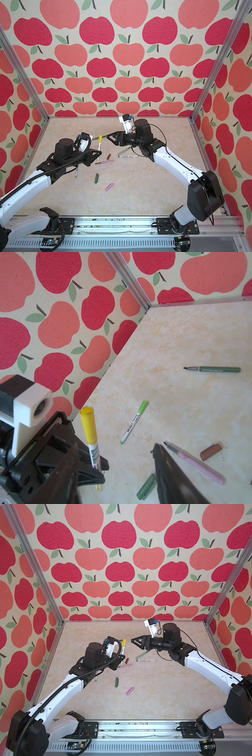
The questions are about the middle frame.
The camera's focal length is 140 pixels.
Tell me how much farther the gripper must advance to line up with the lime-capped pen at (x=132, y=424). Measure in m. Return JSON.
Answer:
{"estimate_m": 0.249}
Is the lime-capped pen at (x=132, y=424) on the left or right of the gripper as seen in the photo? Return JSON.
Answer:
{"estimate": "right"}
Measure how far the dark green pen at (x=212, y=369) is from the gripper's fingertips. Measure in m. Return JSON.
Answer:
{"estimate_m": 0.345}
